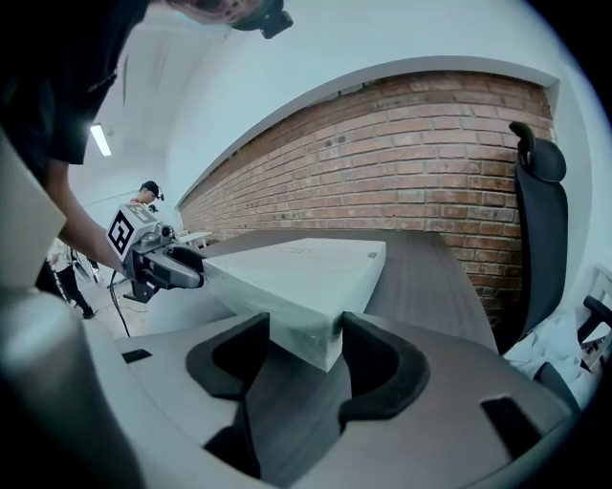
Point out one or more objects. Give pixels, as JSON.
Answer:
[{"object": "box", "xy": [307, 271]}, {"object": "black office chair", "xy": [541, 221]}]

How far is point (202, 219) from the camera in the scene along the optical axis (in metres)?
2.037

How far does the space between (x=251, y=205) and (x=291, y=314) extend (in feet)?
3.937

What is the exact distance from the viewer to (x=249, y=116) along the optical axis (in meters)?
0.696

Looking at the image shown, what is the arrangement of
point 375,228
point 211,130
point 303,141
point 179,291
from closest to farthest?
point 179,291 → point 375,228 → point 303,141 → point 211,130

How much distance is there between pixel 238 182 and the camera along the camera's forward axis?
3.838 feet

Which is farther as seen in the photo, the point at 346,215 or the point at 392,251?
the point at 346,215

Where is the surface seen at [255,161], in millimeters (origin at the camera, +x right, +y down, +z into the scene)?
(-368, -605, 971)

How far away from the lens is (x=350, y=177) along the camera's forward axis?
640 millimetres

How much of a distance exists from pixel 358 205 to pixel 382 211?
12.1cm

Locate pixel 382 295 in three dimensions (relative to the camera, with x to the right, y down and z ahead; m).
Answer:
(0.149, 0.102, 0.247)

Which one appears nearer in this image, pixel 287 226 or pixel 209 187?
pixel 287 226

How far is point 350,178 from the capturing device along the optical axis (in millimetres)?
640

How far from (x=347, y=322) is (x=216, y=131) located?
153.4cm

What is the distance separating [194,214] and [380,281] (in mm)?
2997

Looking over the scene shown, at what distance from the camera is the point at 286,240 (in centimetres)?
72.8

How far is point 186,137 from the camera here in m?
1.386

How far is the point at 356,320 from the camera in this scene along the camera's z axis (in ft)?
0.283
